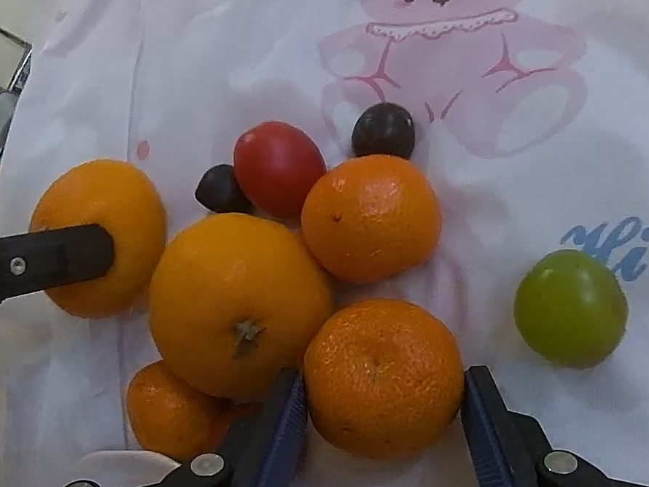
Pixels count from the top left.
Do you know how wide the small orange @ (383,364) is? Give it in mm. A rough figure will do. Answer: 40
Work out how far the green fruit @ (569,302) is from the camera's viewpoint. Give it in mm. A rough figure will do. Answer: 107
